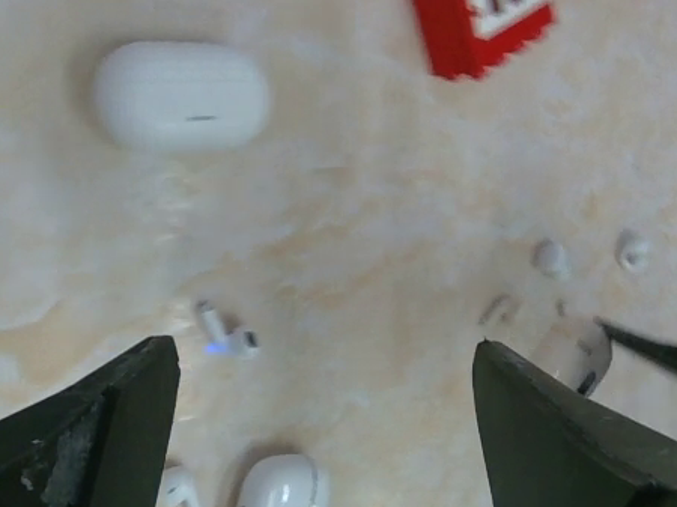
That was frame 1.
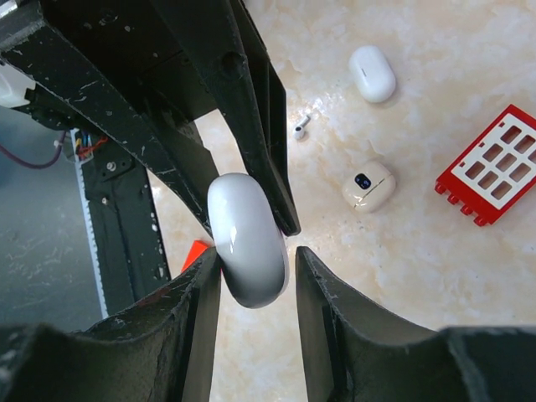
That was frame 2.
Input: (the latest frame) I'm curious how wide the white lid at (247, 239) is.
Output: Around 0.024 meters, I'd say.
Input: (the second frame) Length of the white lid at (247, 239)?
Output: Around 0.051 meters, longest side.
